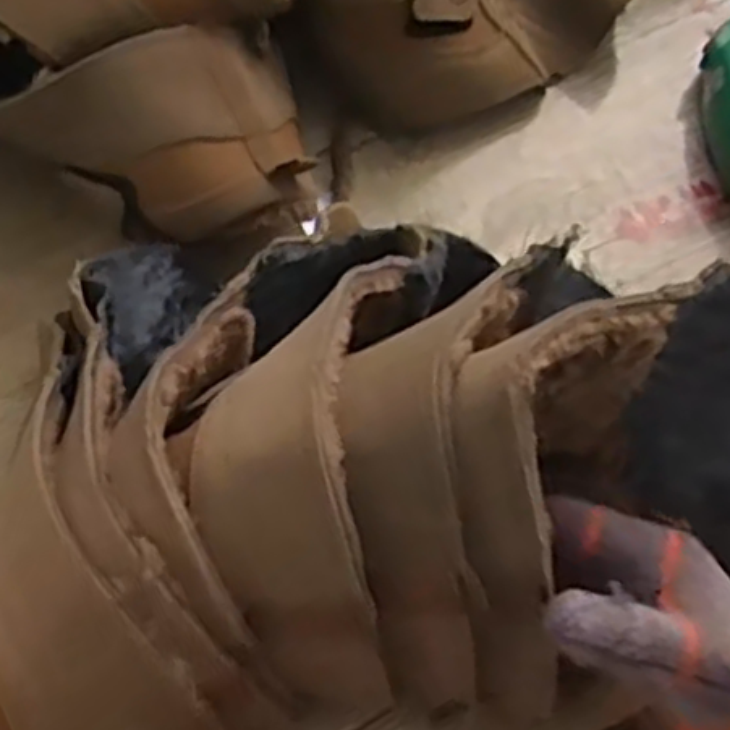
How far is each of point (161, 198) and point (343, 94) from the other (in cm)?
15.1

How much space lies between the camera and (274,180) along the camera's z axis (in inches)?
20.68

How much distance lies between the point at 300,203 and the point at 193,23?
11.2 centimetres

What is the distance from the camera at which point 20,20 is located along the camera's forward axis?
498 mm

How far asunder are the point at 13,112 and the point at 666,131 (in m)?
0.396

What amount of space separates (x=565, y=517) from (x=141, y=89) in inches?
11.34

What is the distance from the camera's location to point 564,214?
0.609 metres

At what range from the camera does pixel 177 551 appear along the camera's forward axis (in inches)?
14.31

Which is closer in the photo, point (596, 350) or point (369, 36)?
point (596, 350)

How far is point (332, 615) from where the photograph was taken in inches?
14.79

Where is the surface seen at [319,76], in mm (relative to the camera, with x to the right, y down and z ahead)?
(-27, -174, 607)

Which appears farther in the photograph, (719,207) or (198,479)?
(719,207)

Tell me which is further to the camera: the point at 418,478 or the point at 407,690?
the point at 407,690

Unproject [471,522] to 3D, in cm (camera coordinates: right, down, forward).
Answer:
(3.6, 5.4, 36.3)

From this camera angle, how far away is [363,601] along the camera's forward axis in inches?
14.75

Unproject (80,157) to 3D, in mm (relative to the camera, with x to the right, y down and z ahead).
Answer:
(-151, -110, 522)

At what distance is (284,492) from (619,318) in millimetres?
133

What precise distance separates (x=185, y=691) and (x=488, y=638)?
114 millimetres

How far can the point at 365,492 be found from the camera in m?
0.367

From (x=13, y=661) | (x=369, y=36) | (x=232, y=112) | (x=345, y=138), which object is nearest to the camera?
(x=13, y=661)

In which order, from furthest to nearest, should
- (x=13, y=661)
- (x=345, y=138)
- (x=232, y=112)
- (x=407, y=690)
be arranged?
1. (x=345, y=138)
2. (x=232, y=112)
3. (x=407, y=690)
4. (x=13, y=661)

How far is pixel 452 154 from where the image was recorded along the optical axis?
63.5cm

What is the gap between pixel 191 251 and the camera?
0.529 meters
